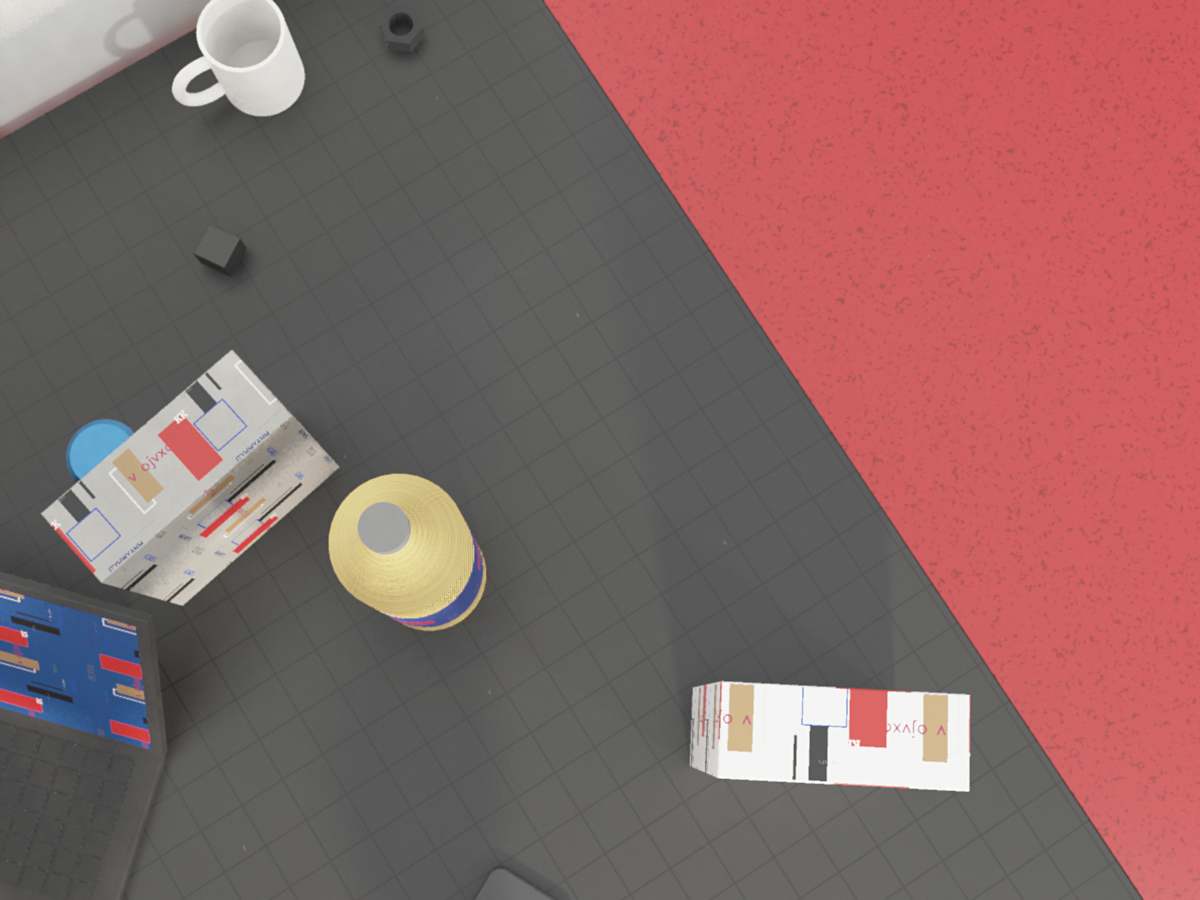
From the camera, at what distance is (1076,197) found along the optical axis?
7.288ft

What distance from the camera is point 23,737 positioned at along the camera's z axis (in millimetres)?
1167

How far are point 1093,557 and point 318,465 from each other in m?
1.33

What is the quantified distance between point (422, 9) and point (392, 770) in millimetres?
628

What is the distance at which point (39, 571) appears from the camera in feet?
3.94

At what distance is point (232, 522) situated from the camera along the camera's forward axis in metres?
1.11

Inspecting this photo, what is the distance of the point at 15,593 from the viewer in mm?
1038

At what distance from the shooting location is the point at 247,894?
1163mm

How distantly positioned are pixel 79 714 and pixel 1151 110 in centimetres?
177.3

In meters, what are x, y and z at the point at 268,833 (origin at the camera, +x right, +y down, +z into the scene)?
(-0.254, 0.294, 1.171)

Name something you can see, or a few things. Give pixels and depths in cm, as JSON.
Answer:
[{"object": "bottle", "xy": [407, 552], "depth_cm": 92.6}, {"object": "box", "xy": [191, 487], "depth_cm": 100.1}]

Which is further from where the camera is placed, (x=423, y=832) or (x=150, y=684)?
(x=423, y=832)

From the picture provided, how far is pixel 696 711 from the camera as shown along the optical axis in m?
1.15

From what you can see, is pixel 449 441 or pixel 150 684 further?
pixel 449 441

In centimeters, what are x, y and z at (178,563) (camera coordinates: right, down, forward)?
(-30.1, 8.1, 109.2)

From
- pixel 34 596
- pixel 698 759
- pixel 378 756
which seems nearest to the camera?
pixel 34 596

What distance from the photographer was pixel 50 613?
1.05 m

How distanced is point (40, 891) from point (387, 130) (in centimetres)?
65.6
